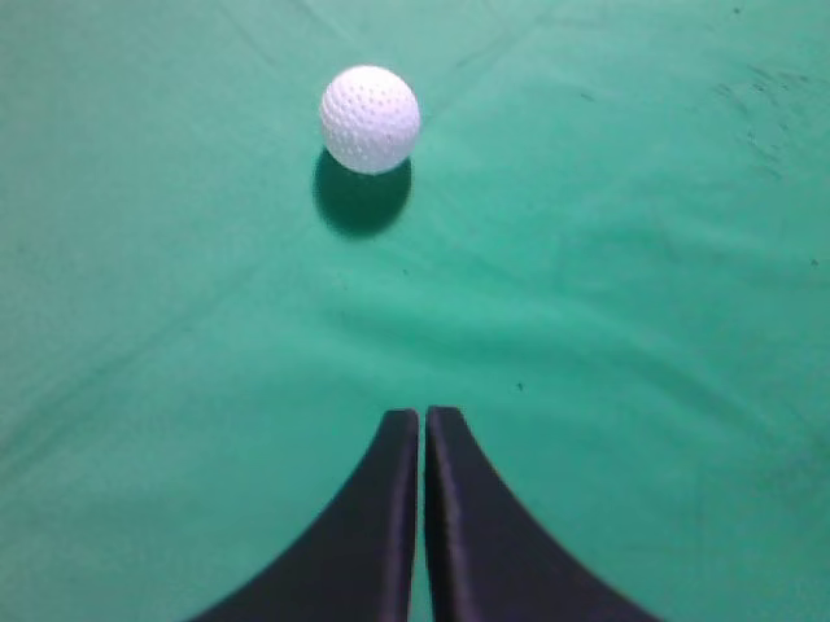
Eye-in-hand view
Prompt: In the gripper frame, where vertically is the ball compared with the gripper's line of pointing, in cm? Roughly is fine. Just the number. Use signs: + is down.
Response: -5

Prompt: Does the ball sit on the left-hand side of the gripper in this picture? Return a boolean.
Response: True

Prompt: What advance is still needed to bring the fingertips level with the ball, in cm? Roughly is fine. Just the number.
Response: 14

